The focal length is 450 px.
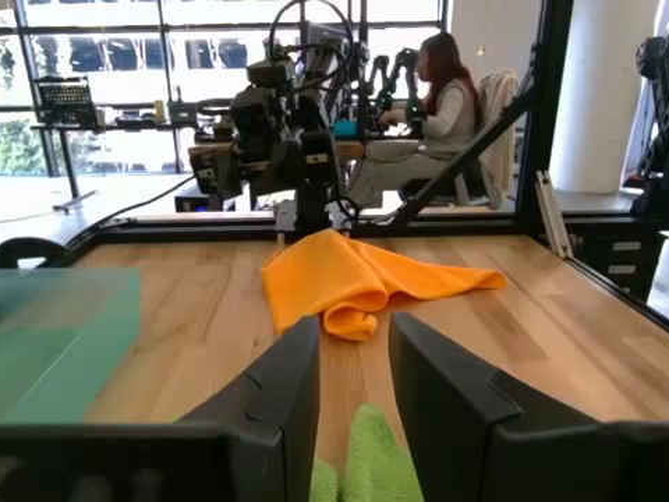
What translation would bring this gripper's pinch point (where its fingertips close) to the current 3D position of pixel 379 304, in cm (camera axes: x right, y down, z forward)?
(4.4, 3.8, 38.5)

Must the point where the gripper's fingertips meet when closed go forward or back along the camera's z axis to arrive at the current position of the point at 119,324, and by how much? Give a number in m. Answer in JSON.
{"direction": "forward", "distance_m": 0.307}

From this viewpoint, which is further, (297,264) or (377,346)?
(297,264)

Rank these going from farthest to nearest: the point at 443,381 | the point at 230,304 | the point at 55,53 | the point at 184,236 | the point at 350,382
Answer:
the point at 55,53
the point at 184,236
the point at 230,304
the point at 350,382
the point at 443,381

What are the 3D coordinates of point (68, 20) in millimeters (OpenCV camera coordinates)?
(-2101, -1825, 3441)

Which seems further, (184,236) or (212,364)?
(184,236)

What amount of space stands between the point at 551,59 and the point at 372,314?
20.02 inches

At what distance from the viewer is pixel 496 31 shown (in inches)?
142.74

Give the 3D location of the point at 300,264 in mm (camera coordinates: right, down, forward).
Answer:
(-44, 17, 571)

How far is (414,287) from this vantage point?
56.6 centimetres

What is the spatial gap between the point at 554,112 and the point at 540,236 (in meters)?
0.200

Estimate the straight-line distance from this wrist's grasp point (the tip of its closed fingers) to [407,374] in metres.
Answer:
0.022

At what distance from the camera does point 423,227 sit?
796mm

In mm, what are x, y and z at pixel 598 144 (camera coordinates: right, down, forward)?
(2104, -852, 3705)

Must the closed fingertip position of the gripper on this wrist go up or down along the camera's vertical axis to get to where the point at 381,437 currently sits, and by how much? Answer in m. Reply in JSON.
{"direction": "down", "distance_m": 0.113}

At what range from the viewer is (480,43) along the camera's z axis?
365.1cm

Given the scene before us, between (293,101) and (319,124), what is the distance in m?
0.054

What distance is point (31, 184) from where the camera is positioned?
12.870 ft

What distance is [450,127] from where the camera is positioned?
6.813 feet

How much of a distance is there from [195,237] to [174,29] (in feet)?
11.192

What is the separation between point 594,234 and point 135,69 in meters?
3.770

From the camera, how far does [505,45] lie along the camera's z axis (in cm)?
366.4

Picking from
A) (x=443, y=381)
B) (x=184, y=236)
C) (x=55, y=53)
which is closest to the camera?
(x=443, y=381)

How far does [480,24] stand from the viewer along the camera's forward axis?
3604 millimetres

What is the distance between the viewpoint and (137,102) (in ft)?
12.020

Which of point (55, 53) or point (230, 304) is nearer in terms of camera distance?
point (230, 304)

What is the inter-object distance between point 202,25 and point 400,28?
1567mm
